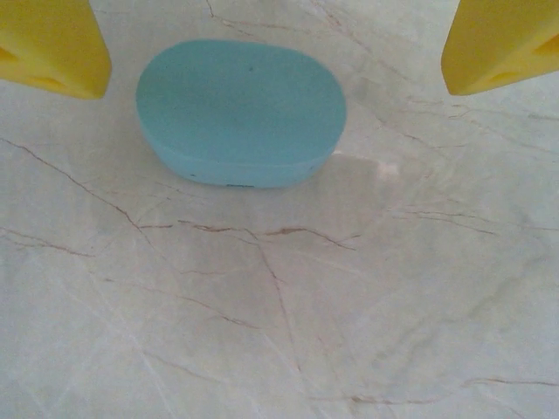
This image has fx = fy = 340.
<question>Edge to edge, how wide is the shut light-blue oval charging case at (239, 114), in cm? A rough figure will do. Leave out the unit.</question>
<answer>6</answer>
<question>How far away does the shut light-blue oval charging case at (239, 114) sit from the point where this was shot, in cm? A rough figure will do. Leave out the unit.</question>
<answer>9</answer>
